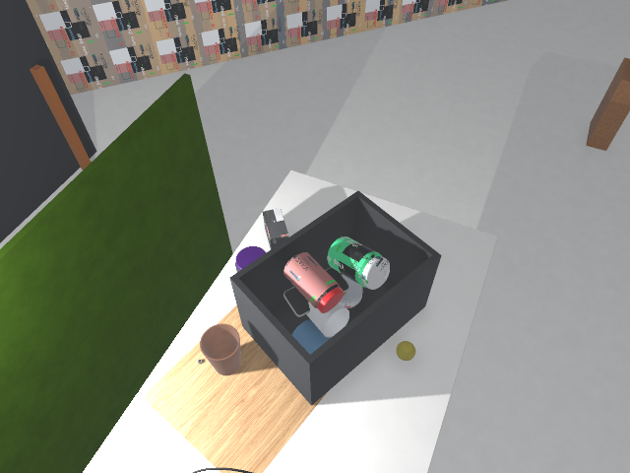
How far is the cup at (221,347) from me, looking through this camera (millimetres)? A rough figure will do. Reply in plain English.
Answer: Estimated at 1174 mm.
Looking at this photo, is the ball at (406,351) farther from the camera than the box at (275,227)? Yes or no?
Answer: No
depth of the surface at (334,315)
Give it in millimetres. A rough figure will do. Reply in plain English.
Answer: Estimated at 1162 mm.
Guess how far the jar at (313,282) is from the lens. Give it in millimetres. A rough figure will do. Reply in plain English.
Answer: 1057 mm.
